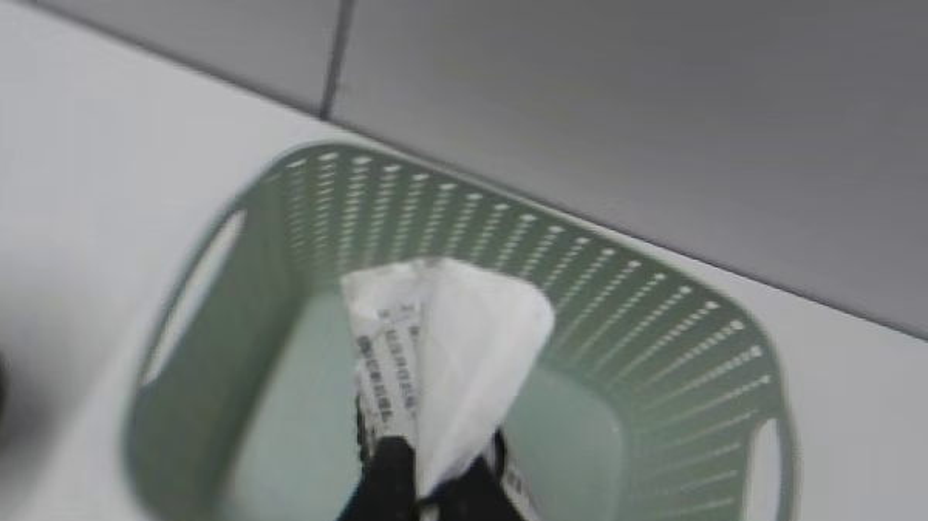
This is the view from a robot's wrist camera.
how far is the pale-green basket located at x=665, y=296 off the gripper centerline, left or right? right: 9.0cm
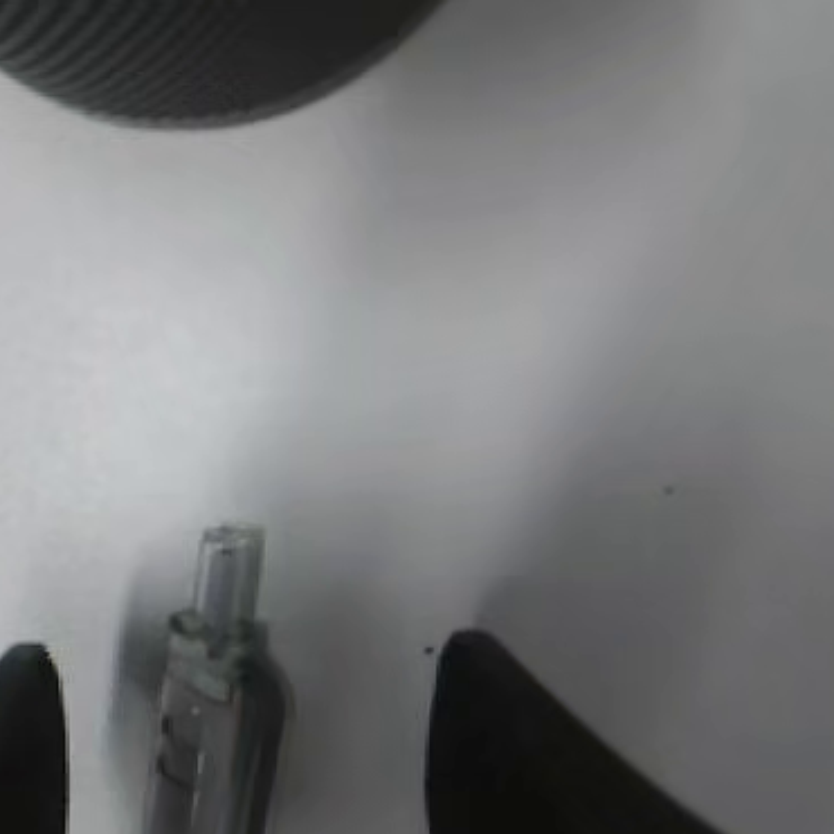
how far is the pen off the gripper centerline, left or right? left: 0.5cm
